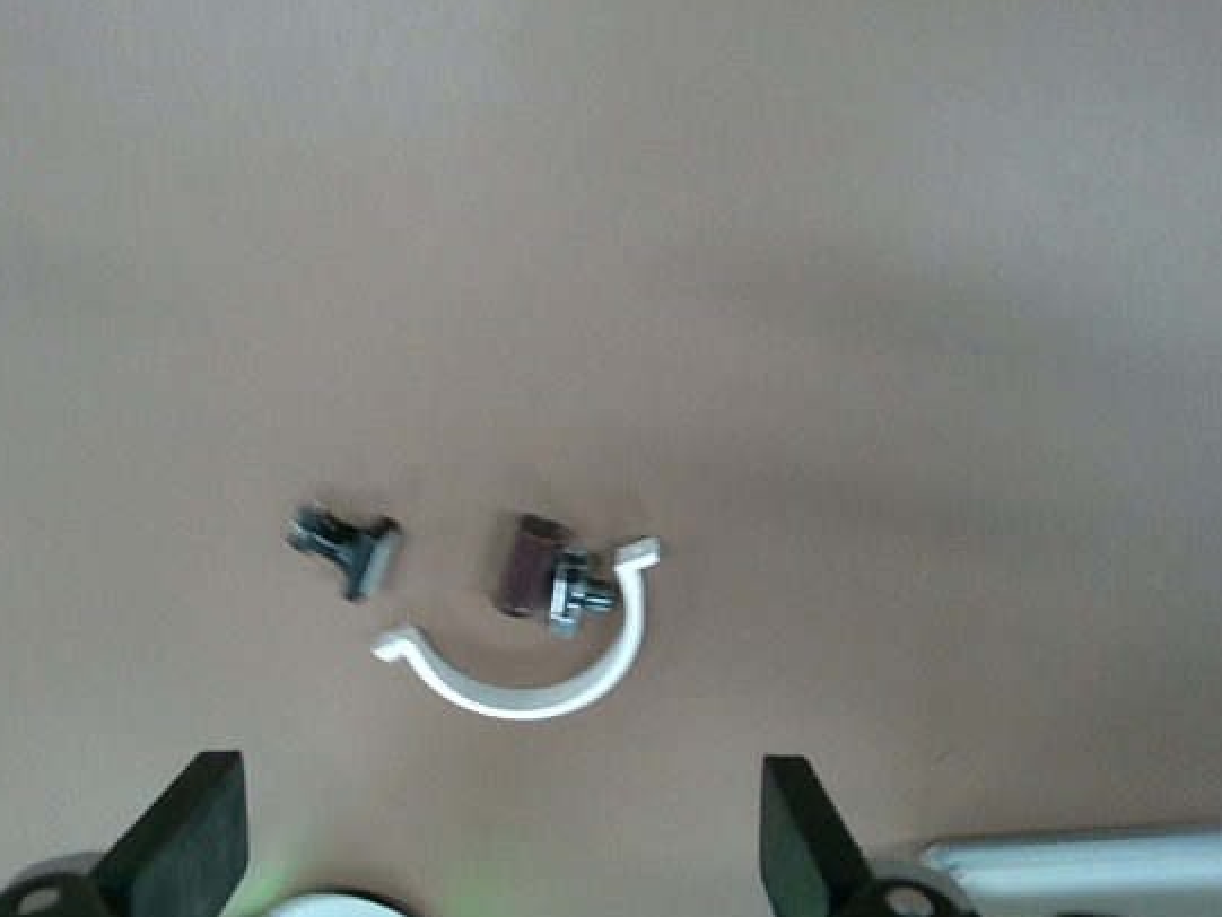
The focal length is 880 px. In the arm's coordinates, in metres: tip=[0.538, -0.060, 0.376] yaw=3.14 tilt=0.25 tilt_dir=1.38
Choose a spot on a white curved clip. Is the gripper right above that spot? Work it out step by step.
White curved clip: pixel (563, 699)
Where the gripper would land: (569, 364)
Error right in the picture ≈ -0.008 m
Error up in the picture ≈ -0.227 m
Picture right, in the arm's axes = (cos(yaw), sin(yaw)) = (cos(3.14), sin(3.14)) = (-1.000, 0.002)
Picture up, in the arm's axes = (-sin(yaw), cos(yaw)) = (-0.002, -1.000)
Move = error right × picture right + error up × picture up = -0.008 × (-1.000, 0.002) + (-0.227) × (-0.002, -1.000) = (0.008, 0.227) m
Target = tip + move = (0.538, -0.060) + (0.008, 0.227) = (0.546, 0.167) m
Distance to move = √(0.008² + 0.227²) = 0.227 m
Lined up (within 0.02 m)? 0.227 ≥ 0.02, so no
